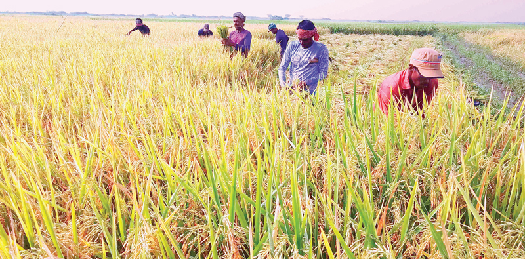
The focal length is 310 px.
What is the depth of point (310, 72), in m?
3.171
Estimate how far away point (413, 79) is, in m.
2.134
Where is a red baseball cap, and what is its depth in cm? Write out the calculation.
Position in the image: (427, 62)
Opposite edges: (414, 50), (443, 77)
Size in pixels = sqrt((443 - 414)^2 + (77 - 50)^2) = 40 px
Real size ≈ 26.4 cm
Distance from the camera = focal length * real size / size in pixels = 310 * 26.4 / 40 = 204.6 cm
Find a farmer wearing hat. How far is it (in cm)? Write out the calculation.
Position in the image: (304, 59)
Opposite edges: (300, 89), (311, 21)
Size in pixels = sqrt((311 - 300)^2 + (89 - 21)^2) = 69 px
Real size ≈ 71.6 cm
Distance from the camera = focal length * real size / size in pixels = 310 * 71.6 / 69 = 321.7 cm
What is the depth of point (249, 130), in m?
1.553
